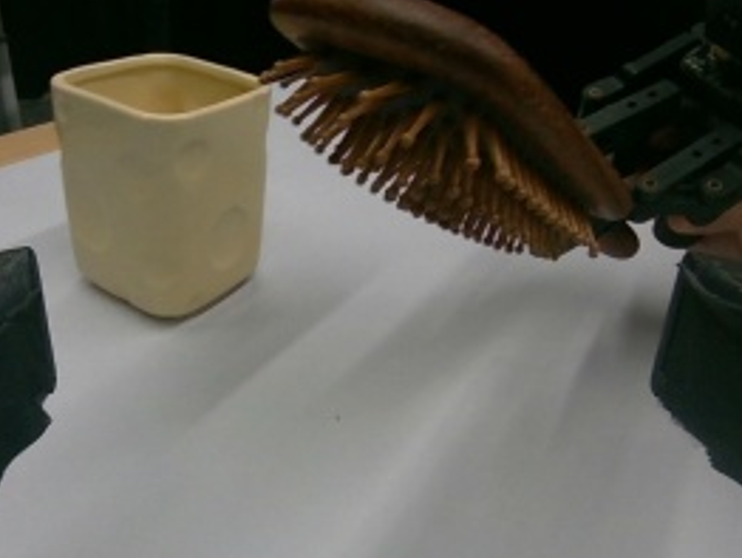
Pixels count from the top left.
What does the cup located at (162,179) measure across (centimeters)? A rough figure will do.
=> 10 centimeters
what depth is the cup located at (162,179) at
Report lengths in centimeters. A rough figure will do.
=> 26 centimeters
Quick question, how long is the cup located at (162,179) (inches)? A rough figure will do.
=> 5 inches
